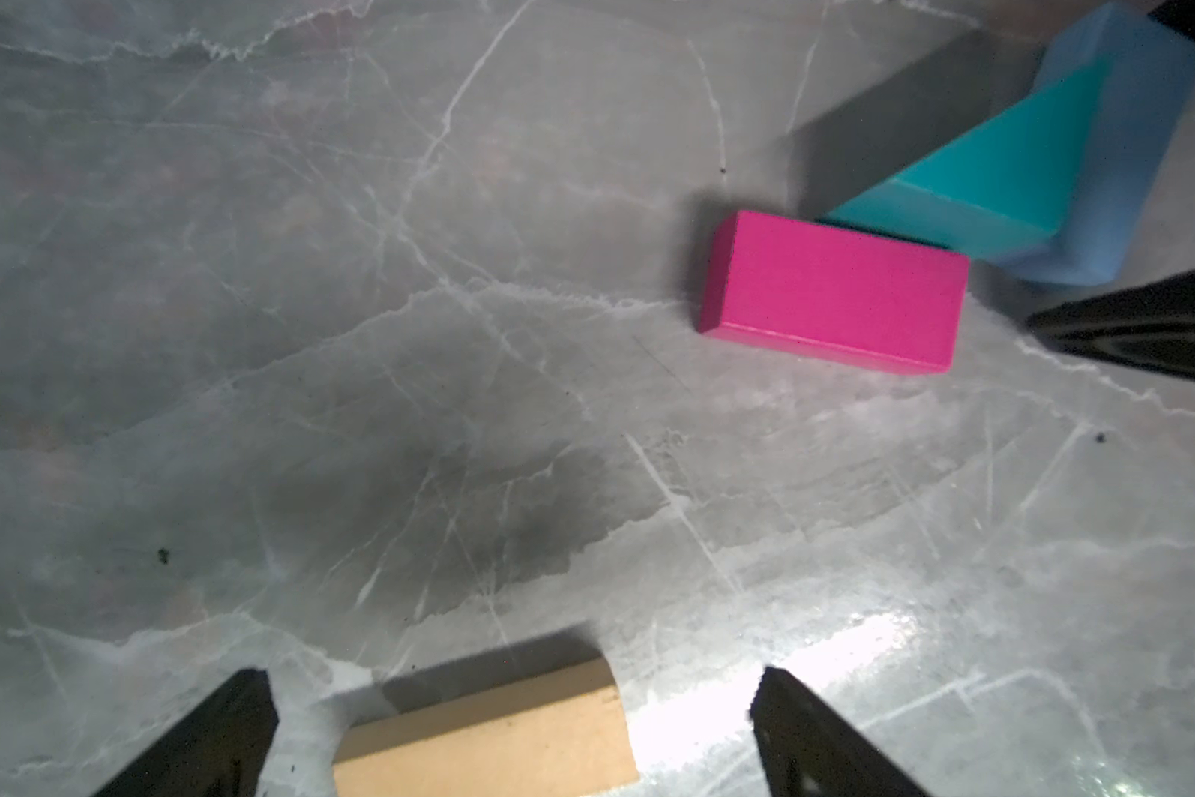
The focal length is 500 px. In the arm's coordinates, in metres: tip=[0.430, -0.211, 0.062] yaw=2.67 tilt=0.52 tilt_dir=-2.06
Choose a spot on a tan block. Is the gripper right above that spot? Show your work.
Tan block: at (483, 759)
Spot straight below the gripper: (525, 608)
Error right in the image ~ -0.010 m
Error up in the image ~ -0.032 m
Image right, in the arm's axes = (cos(yaw), sin(yaw)) = (cos(2.67), sin(2.67)) = (-0.891, 0.454)
Image up, in the arm's axes = (-sin(yaw), cos(yaw)) = (-0.454, -0.891)
Move = error right * image right + error up * image up = -0.010 * (-0.891, 0.454) + (-0.032) * (-0.454, -0.891) = (0.023, 0.024) m
Goal = tip + move = (0.430, -0.211) + (0.023, 0.024) = (0.453, -0.187) m
Length of the move = sqrt(0.023**2 + 0.024**2) = 0.033 m
Lined up (within 0.02 m)? 0.033 >= 0.02, so no
